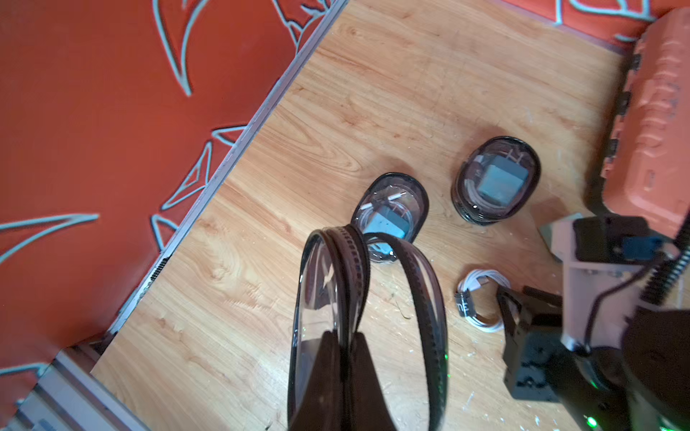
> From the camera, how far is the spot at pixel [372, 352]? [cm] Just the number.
28.9
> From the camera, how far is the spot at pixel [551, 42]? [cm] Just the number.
34.2
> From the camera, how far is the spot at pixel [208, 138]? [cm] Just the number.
37.2
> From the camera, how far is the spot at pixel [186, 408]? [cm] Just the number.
30.7
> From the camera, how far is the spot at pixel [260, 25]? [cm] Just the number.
36.4
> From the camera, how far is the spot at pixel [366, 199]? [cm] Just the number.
29.6
